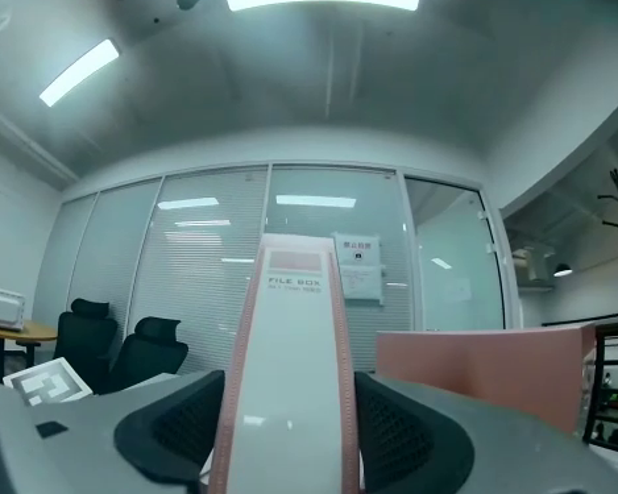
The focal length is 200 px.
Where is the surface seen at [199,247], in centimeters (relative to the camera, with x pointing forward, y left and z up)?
(142.6, 85.2, 1.8)

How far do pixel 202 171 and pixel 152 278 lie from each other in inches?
42.77

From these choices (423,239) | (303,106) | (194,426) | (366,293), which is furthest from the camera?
(303,106)

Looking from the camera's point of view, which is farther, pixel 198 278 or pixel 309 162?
pixel 309 162

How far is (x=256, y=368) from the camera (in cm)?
7.8

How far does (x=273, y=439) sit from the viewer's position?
0.054 metres

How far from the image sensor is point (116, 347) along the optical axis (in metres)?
1.075

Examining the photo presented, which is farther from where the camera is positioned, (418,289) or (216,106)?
(216,106)

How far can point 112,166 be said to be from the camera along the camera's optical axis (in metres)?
1.884

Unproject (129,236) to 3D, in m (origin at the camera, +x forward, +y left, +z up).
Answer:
(1.473, 1.689, 0.161)

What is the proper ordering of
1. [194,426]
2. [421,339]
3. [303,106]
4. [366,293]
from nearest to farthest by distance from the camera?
1. [194,426]
2. [421,339]
3. [366,293]
4. [303,106]

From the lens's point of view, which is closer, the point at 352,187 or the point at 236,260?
the point at 236,260

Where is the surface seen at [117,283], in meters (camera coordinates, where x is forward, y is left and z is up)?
(1.290, 1.699, -0.274)

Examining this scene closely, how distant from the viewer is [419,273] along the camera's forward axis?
138.3cm

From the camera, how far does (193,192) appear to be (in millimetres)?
1635

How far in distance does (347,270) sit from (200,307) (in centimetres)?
107.6

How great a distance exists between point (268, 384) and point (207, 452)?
43 mm

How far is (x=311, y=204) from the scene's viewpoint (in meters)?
1.581

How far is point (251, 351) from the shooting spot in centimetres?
8.4

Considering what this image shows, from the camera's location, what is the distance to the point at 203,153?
1.828 meters

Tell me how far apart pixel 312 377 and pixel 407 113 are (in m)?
2.723

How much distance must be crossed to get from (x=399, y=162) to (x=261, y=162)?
126.1 centimetres

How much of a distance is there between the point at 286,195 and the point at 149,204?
4.477 ft
